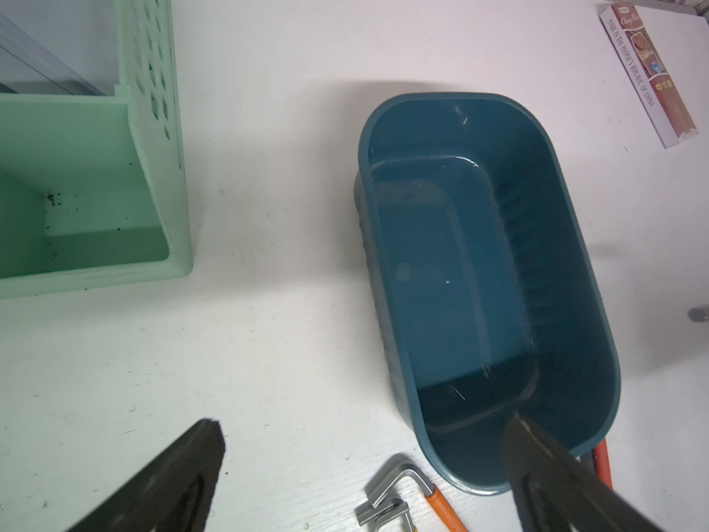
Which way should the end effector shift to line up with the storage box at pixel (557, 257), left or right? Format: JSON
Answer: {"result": "right"}
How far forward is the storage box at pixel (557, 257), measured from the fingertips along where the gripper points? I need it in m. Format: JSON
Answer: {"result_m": 0.162}
